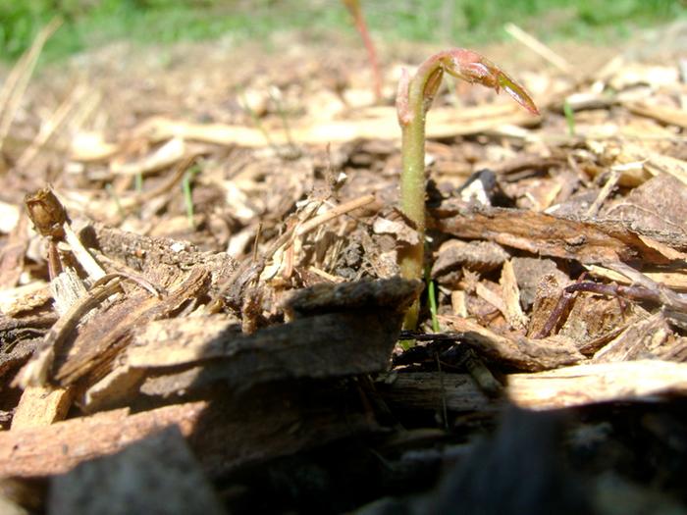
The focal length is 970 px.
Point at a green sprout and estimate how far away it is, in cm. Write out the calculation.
Location: (414, 136)
Opposite edges: (404, 325), (461, 48)
Apparent size = √((461 - 404)² + (325 - 48)²) = 283 px
Actual size ≈ 6.5 cm
Distance from the camera = focal length · actual size / apparent size = 970 · 6.5 / 283 = 22.3 cm
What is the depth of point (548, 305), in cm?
22.5
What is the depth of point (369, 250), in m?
0.239
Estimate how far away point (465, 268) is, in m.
0.248
